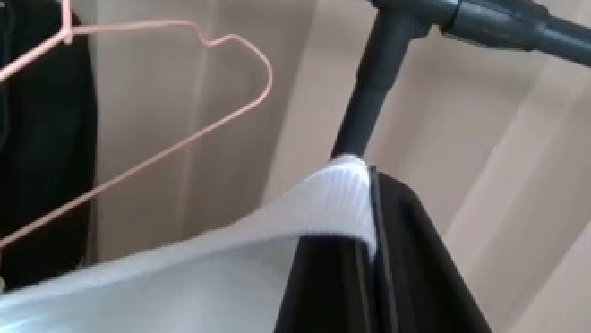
If you stretched a string from point (233, 2) straight to point (391, 4), how long would it be? Use a full sentence. The actual distance between point (233, 2) and point (391, 4) is close to 12.4 in.
If you stretched a string from point (70, 104) straight to point (547, 158), how long would it be? Use a full sentence. The actual distance between point (70, 104) and point (547, 158) is close to 19.5 in.
If you stretched a string from point (280, 13) straight to point (373, 196), how long would it be? Use a full sentence. The actual distance between point (280, 13) and point (373, 196) is close to 19.7 in.
Check whether the distance from the camera to point (70, 104) exceeds 8 in. Yes
Can you tell how far point (137, 204) is from the camera? Use a full sentence. Point (137, 204) has a depth from the camera of 30.6 in.
I want to know how far point (280, 13) is from the camera. Use a full sentence. The depth at point (280, 13) is 23.3 in.
Is the camera closer to point (391, 4) than to point (233, 2)? Yes
